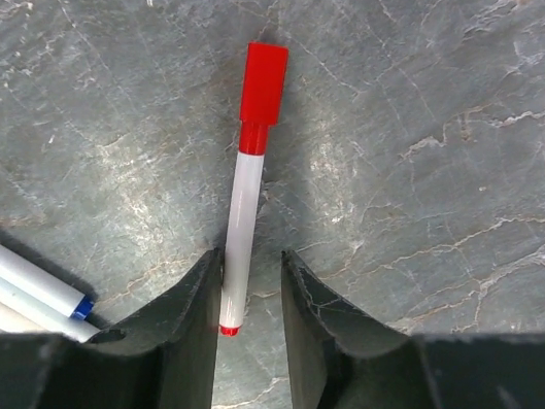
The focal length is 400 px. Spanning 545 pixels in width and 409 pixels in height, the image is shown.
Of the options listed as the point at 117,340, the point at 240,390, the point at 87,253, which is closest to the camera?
the point at 117,340

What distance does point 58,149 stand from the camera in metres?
0.138

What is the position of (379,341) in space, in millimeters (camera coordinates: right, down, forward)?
(19, 25, 72)

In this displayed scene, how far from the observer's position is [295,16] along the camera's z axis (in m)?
0.130

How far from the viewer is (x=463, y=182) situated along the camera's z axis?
0.484ft

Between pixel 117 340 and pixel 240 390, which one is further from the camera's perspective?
pixel 240 390

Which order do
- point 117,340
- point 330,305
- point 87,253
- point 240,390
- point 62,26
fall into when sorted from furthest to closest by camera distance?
1. point 240,390
2. point 87,253
3. point 62,26
4. point 330,305
5. point 117,340

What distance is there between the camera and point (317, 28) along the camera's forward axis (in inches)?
5.15

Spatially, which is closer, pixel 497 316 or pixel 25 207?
pixel 25 207

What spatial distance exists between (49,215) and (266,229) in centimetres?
8.0

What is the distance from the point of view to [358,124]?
14.0 cm

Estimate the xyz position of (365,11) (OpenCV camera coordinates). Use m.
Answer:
(0.029, -0.061, 0.130)

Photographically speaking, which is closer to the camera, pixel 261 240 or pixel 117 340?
pixel 117 340

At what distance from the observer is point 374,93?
137 millimetres

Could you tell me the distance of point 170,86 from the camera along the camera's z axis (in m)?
0.134

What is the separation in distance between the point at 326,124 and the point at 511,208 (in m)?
0.076

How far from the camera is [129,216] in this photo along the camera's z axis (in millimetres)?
146

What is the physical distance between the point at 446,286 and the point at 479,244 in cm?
2.0

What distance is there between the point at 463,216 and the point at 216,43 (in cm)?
10.7

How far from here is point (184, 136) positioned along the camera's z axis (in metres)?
0.139

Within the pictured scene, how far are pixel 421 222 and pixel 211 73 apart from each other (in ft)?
0.302

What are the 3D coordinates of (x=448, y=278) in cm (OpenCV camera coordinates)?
(6.9, 2.9, 15.8)

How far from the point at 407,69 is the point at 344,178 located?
4.1 cm
